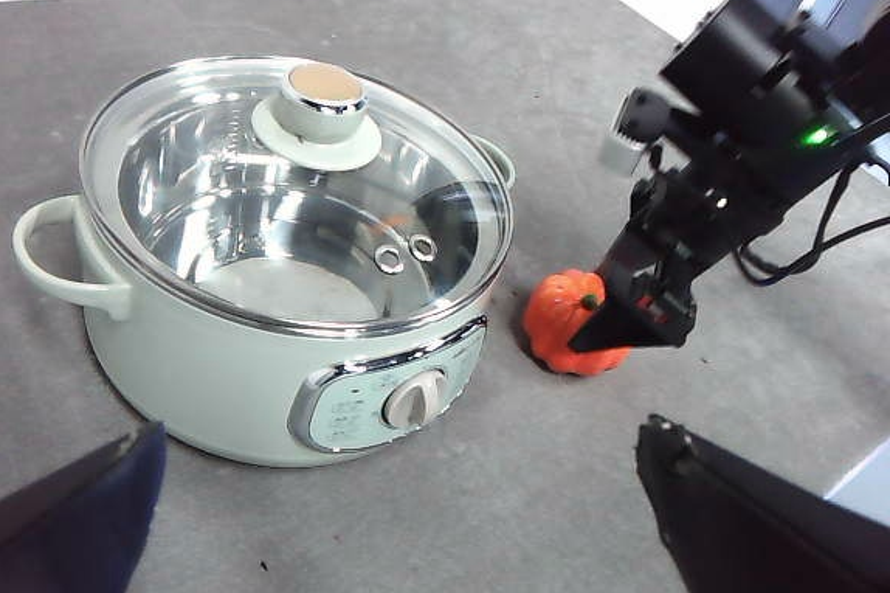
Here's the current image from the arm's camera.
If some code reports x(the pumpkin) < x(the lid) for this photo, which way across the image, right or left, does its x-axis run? Left.
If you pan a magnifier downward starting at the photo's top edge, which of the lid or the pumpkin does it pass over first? The lid.
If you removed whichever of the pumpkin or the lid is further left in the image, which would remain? The pumpkin.
